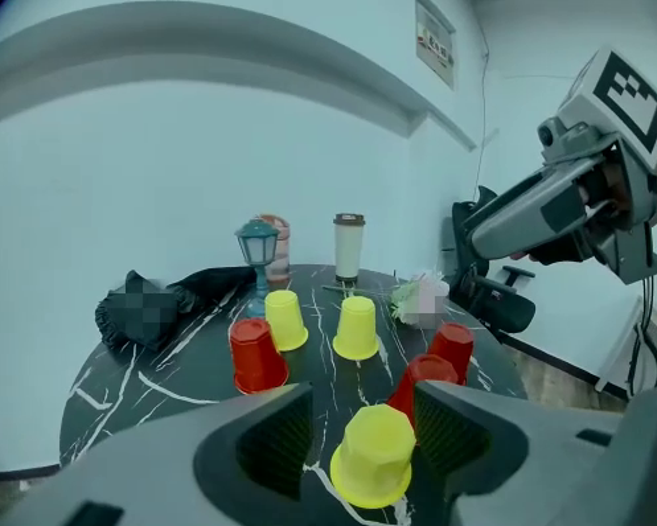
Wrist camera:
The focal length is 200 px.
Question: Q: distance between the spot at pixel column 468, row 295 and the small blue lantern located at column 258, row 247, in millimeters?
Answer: About 1238 mm

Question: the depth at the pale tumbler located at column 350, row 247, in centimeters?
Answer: About 54.7 cm

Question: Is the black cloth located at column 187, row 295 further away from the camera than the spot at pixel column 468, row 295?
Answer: No

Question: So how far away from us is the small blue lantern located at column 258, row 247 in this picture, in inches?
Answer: About 13.6 in

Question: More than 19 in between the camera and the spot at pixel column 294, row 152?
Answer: Yes

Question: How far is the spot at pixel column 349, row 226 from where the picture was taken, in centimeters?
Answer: About 52.3 cm

